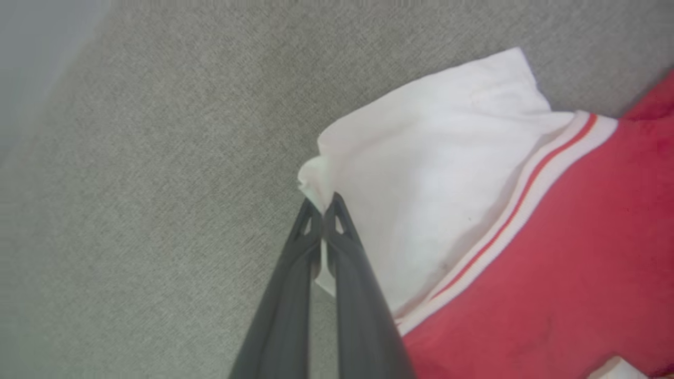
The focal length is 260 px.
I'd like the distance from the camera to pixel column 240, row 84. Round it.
It's 13 centimetres away.
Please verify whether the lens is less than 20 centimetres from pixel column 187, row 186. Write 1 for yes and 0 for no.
1
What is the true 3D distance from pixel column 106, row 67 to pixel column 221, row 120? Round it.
They're about 8 centimetres apart.
